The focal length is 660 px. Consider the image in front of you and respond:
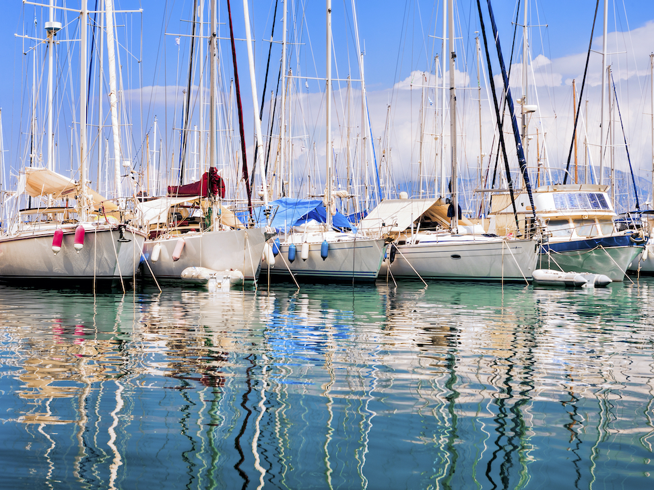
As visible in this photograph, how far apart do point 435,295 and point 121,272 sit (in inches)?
360

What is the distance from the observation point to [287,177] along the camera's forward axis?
107 feet

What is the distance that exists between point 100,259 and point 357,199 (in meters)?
15.4

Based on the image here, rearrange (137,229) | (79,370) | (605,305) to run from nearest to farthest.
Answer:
(79,370) < (605,305) < (137,229)

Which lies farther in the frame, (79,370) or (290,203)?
(290,203)

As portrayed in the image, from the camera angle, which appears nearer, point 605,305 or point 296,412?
point 296,412

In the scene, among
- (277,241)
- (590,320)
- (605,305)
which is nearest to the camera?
(590,320)

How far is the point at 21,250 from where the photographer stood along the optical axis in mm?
20310

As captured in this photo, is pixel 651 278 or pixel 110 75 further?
pixel 651 278

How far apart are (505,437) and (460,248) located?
720 inches

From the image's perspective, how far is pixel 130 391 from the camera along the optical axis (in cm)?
650

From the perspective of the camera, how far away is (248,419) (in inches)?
220

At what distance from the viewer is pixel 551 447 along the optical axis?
4.96 meters

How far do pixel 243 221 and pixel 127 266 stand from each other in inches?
334

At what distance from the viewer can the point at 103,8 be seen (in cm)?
2443

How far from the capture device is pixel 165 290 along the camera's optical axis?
19.7 metres

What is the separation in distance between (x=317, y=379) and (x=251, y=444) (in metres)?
2.20

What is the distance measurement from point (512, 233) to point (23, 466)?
23941 millimetres

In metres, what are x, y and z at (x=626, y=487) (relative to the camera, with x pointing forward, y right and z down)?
(4.26, 1.92, 1.55)

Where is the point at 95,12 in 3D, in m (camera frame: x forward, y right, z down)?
(22.71, -7.94, -7.99)

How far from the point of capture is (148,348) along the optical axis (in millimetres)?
9049

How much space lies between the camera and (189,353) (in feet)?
28.6

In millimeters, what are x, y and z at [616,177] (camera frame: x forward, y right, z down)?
(39055, 16992, -3971)
